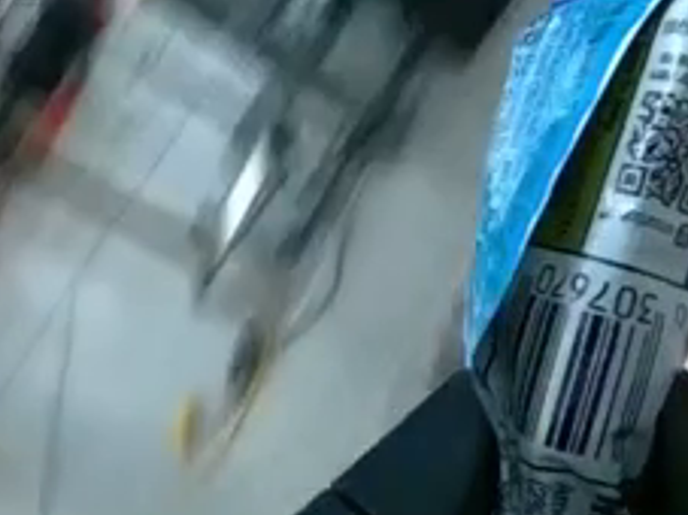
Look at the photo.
Report the point-to-point distance between the surface at (25, 458) and the blue-wrapped granola bar seen at (631, 171). Round it.
~4.5m

What's the depth of the surface at (71, 228) in this frame? Round it.
~3.7m

Measure how far the surface at (310, 283) and the surface at (107, 286) are from each other. Round it.
~1.1m

Range to the surface at (389, 92)? Round it.
~3.2m

How much distance separates the camera from the surface at (25, 458)? Round it.
~4.3m

The blue-wrapped granola bar seen at (631, 171): less than 0.2m from camera?
yes

